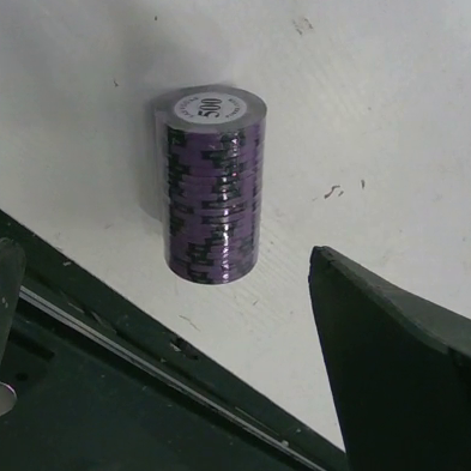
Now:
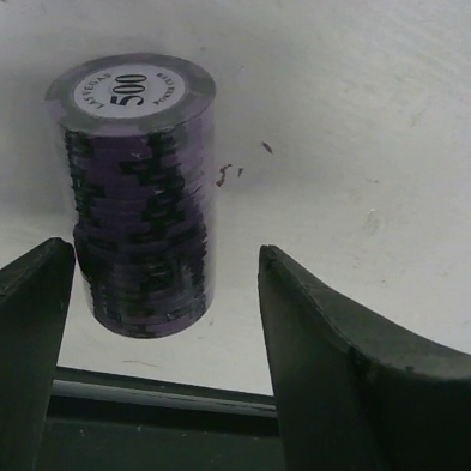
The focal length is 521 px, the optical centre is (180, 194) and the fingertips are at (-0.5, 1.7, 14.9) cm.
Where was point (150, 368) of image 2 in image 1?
[191, 327]
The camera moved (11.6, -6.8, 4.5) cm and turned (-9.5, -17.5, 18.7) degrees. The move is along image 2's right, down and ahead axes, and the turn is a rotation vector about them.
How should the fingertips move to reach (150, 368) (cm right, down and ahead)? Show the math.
Same point in image 1: (191, 327)
Lens distortion: small
Corrected for the turn = (191, 327) rotated by (9.5, 17.5, -18.7) degrees = (382, 207)
Disparity in x = 382 − 150 = 232 px
Pixels from centre = 382 − 180 = 202 px
Depth = (focal length × move right − pixels from centre × move ahead) ÷ disparity = (521 × 11.6 − 202 × 4.5) ÷ 232 = (6043.6 − 909) ÷ 232 = 5134.6 ÷ 232 = 22.1 cm
Right of the camera = (x − centre x) × depth ÷ focal length = (150 − 180) × 22.1 ÷ 521 = -1.3 cm
Down from the camera = (y − centre y) × depth ÷ focal length = (368 − 194) × 22.1 ÷ 521 = 7.4 cm
Offset = (right, down, depth) − fingertips = (-1.3, 7.4, 22.1) − (-0.5, 1.7, 14.9) = (-0.8, 5.7, 7.2) cm
If I closed now, would that point be between the fingertips? no
